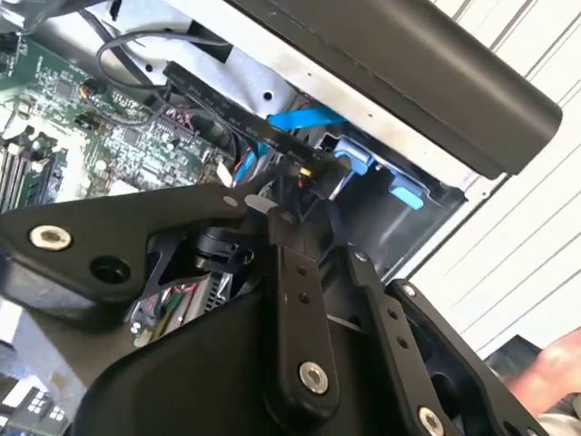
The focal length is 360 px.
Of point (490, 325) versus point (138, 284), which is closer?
point (138, 284)

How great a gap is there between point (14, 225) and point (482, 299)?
0.433m

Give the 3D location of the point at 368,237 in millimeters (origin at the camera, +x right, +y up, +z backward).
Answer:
(51, -14, -231)

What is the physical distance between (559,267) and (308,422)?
0.422m

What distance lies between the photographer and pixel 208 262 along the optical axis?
0.105 metres

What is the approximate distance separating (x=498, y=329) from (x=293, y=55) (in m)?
0.424

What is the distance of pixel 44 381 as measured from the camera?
0.065 m

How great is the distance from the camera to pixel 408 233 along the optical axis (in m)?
0.194

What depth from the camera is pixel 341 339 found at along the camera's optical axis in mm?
88

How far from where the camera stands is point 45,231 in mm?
68

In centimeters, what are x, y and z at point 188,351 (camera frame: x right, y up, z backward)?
(-1.9, -2.5, -6.7)

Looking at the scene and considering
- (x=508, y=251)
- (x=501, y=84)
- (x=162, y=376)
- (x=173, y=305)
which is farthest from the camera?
(x=508, y=251)

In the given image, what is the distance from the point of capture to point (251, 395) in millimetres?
65

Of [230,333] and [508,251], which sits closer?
[230,333]

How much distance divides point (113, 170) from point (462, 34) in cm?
28.5

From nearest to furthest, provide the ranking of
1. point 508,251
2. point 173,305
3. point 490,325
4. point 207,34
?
point 207,34 → point 173,305 → point 508,251 → point 490,325

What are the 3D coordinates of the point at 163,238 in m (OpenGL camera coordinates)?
(-0.030, -0.005, -0.087)

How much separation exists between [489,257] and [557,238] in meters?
0.067

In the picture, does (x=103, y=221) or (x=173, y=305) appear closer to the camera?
(x=103, y=221)

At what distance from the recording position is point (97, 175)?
316mm

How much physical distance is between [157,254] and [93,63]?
0.860 feet

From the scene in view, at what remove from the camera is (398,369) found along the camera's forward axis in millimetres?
75

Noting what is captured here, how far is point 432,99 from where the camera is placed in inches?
5.34
